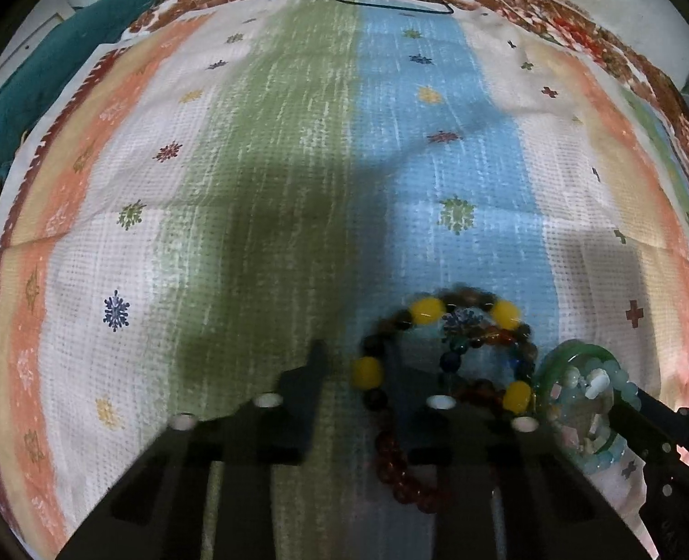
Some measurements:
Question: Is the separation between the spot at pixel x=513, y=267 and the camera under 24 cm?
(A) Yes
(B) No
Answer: (A) Yes

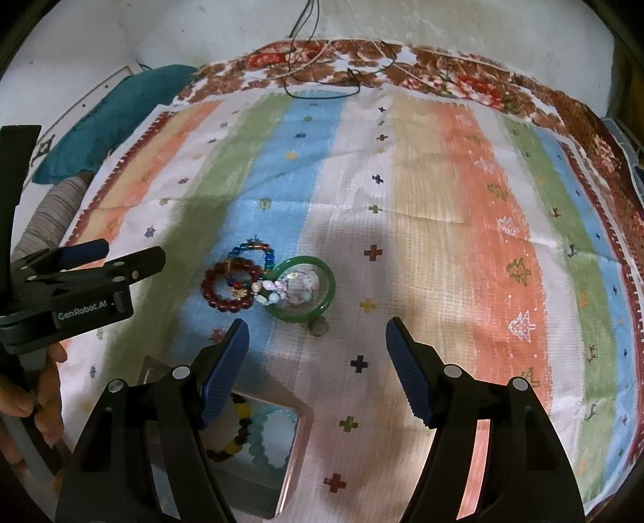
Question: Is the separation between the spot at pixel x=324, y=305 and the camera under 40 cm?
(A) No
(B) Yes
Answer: (B) Yes

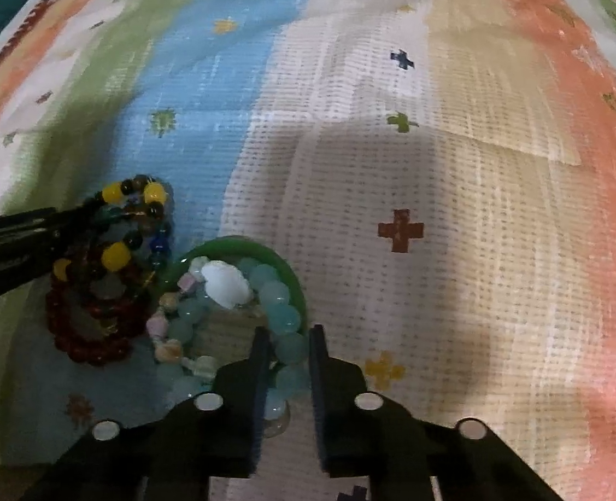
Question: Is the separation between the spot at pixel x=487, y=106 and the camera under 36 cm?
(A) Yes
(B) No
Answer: (A) Yes

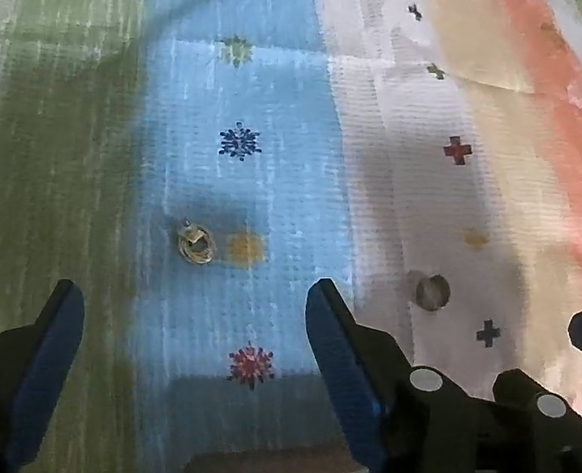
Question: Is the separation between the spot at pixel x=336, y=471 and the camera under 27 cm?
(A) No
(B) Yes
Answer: (B) Yes

